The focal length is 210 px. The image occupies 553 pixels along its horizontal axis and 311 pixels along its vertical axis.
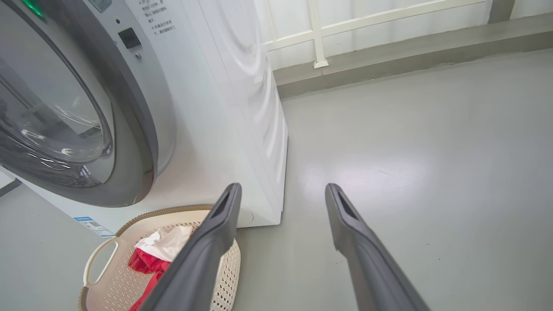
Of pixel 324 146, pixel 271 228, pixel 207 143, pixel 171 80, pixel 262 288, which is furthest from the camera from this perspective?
pixel 324 146

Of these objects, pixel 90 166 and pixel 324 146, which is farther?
pixel 324 146

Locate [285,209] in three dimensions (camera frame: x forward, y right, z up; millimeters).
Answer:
(573, 28, -148)

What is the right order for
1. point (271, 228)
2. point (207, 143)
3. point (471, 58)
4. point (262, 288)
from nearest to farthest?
point (207, 143) < point (262, 288) < point (271, 228) < point (471, 58)

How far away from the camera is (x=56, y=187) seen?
1.345ft

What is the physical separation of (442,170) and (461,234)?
0.18m

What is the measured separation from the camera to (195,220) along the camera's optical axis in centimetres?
48.5

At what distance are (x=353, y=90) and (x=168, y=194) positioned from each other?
34.48 inches

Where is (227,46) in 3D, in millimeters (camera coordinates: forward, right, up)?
(339, -76, 173)

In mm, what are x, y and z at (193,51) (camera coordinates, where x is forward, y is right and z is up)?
(262, -101, 128)

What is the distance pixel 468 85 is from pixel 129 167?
1.08 meters

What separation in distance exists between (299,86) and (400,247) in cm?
84.7

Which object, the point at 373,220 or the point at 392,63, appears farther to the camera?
the point at 392,63

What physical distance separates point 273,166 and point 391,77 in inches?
31.79

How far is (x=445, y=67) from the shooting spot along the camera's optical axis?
0.91 metres

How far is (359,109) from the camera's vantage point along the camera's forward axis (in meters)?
0.84

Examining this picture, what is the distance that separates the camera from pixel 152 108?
0.34 meters

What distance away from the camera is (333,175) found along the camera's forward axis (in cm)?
62.0

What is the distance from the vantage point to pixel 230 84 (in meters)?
0.34

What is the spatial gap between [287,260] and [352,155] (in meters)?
0.37

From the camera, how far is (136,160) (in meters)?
0.33

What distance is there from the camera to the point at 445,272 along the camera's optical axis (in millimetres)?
368

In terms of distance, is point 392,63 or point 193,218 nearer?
point 193,218
